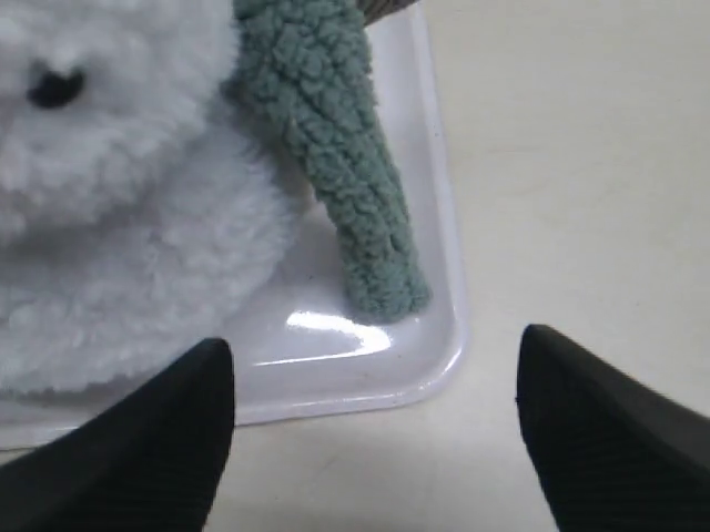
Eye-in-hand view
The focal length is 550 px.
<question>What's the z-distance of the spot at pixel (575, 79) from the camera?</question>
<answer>26.1 centimeters.</answer>
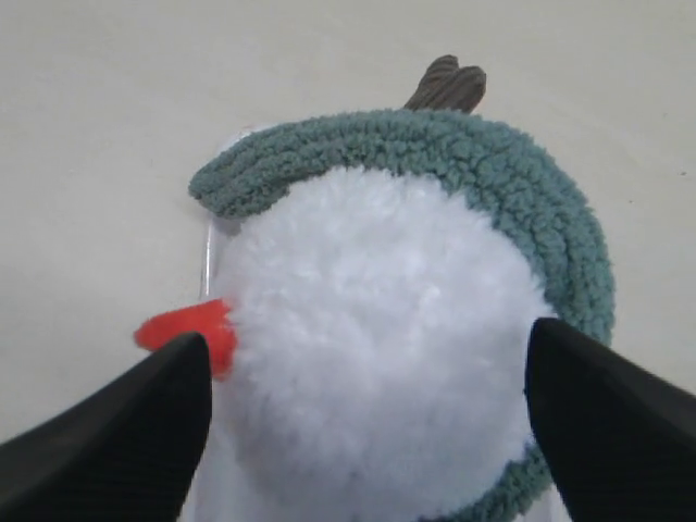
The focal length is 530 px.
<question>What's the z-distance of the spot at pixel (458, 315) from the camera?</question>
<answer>13.7 centimeters.</answer>
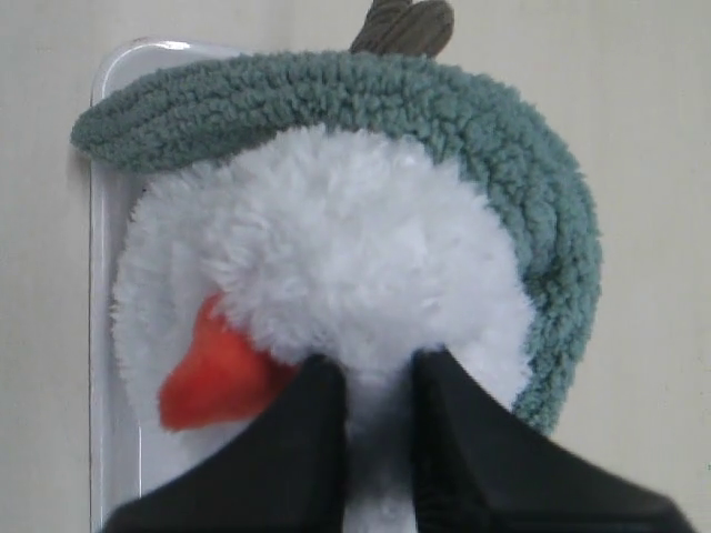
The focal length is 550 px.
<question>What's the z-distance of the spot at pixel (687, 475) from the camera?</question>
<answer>41.5 centimeters.</answer>
